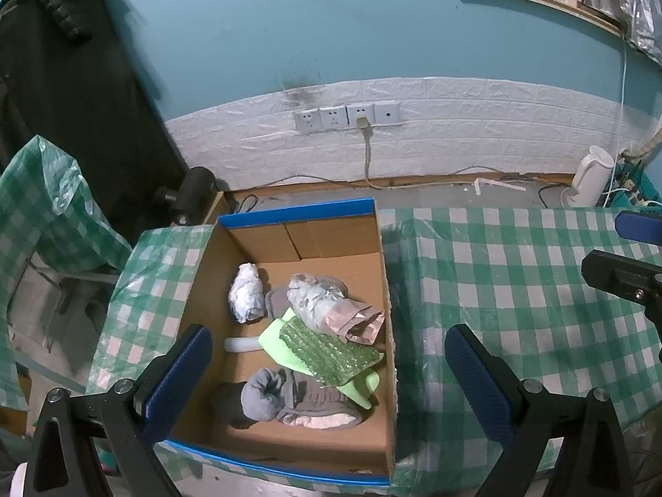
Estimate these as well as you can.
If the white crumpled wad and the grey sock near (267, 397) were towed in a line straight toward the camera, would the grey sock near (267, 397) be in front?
yes
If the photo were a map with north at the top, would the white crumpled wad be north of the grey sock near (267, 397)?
yes
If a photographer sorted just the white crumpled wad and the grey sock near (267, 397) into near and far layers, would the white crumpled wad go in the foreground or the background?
the background
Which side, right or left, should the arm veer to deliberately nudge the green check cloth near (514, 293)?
right
